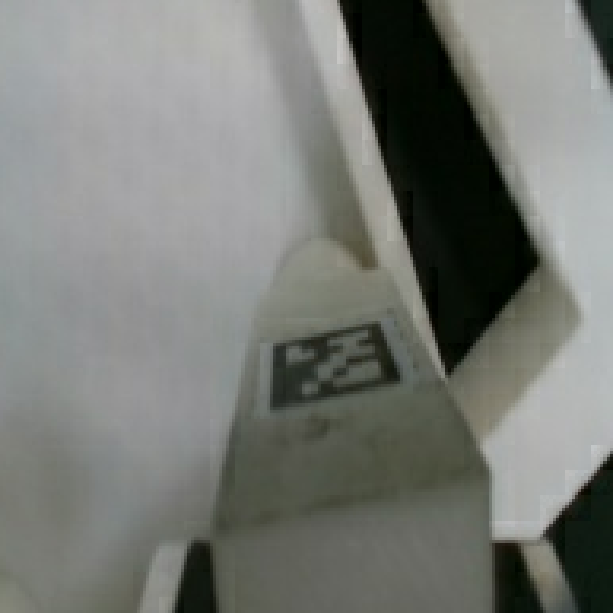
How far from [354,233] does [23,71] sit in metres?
0.089

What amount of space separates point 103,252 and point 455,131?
94 millimetres

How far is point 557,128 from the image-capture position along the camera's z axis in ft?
0.350

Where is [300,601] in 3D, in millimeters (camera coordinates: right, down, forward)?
(-1, 21, 62)

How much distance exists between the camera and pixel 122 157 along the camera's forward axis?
0.447 ft

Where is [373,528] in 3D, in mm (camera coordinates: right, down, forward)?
(8, 15, 61)

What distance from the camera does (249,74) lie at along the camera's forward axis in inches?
5.26

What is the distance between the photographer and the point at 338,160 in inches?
5.18

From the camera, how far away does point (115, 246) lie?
5.27 inches

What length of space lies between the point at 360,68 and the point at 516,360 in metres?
0.057

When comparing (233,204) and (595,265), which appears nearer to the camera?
(595,265)

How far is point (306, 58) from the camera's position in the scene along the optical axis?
13.1 cm

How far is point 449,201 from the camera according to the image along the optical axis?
0.133 m

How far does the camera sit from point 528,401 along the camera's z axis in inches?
4.59

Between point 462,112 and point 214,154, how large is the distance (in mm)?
66

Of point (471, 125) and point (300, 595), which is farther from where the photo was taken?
point (471, 125)

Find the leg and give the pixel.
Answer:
(338, 408)
